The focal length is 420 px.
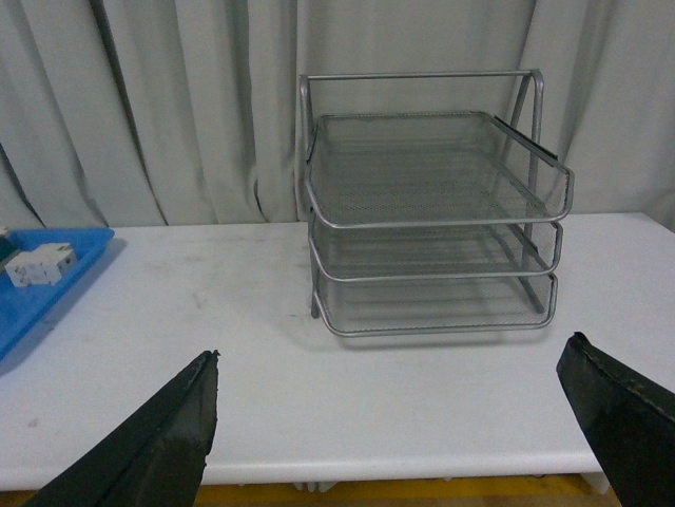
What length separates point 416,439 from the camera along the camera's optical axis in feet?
1.243

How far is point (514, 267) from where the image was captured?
0.591 metres

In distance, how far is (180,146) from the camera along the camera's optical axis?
0.676m

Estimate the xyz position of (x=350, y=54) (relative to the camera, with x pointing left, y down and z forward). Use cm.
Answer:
(-1.8, -29.4, 60.2)

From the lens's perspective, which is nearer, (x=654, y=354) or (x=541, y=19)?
(x=654, y=354)

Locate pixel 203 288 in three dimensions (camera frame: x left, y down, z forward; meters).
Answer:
(0.192, 0.043, 0.596)

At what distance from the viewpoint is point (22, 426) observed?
406mm

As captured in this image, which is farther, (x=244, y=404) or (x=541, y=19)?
(x=541, y=19)

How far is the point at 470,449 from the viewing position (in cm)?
36.9

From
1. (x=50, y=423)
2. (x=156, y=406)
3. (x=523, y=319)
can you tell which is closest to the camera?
(x=156, y=406)

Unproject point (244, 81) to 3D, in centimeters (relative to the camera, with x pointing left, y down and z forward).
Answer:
(13.9, -26.2, 62.2)

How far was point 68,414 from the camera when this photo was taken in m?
0.416

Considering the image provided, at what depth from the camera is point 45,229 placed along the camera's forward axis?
0.714m

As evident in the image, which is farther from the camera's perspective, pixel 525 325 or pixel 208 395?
pixel 525 325

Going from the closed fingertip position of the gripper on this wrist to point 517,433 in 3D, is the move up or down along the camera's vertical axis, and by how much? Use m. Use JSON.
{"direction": "down", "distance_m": 0.137}

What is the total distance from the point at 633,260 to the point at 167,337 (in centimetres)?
66.5

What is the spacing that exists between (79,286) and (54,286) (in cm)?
5.3

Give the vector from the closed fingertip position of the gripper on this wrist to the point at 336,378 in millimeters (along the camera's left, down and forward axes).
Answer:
(9, 104, 344)

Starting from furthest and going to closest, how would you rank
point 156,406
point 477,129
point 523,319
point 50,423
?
point 477,129, point 523,319, point 50,423, point 156,406

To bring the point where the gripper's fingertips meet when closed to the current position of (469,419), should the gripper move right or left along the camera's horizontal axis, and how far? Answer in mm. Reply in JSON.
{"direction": "right", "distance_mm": 116}

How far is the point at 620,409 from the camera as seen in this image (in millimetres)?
80

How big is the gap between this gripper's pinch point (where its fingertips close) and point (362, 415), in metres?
0.329

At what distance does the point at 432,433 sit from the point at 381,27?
1.715 ft

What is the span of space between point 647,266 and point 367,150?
450 mm

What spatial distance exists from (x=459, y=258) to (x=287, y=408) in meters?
0.351

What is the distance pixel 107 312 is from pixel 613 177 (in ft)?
2.670

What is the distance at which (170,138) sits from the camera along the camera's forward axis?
2.192 feet
